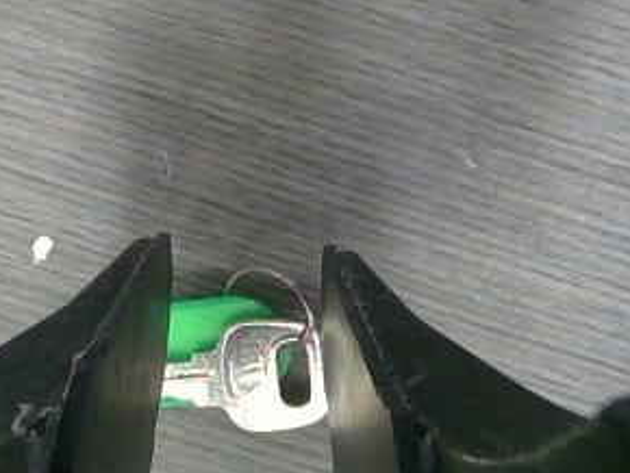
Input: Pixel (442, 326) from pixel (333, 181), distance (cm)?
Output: 4 centimeters.
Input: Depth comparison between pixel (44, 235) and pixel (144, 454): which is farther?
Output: Pixel (44, 235).
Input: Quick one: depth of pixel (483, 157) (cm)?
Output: 16 centimeters.
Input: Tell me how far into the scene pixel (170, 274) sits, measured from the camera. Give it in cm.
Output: 15 centimeters.
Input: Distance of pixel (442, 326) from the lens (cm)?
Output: 17 centimeters.
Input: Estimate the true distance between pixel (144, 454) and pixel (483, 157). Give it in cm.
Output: 8 centimeters.
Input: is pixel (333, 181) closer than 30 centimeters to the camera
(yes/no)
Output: Yes.
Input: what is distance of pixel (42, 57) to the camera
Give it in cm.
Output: 15 centimeters.
